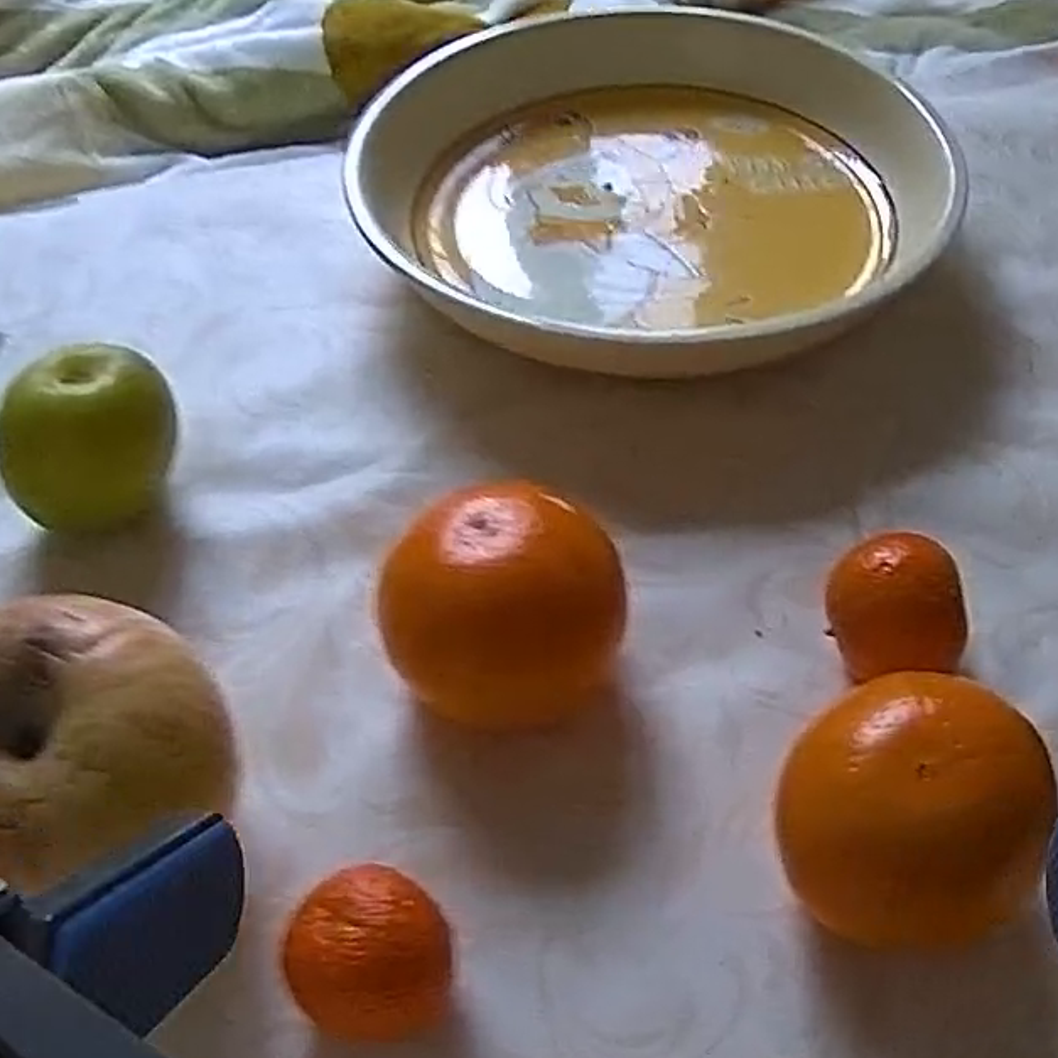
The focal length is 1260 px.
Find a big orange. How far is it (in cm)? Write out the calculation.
Position in the image: (920, 790)
Edge pixels: (916, 672), (916, 945)
Span in pixels = 945 - 672 = 273 px
Real span ~ 5.5 cm
Distance from the camera = focal length * real span / span in pixels = 1260 * 5.5 / 273 = 25.4 cm
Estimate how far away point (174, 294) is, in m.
0.40
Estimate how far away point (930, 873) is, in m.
0.23
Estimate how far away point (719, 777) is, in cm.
28.5
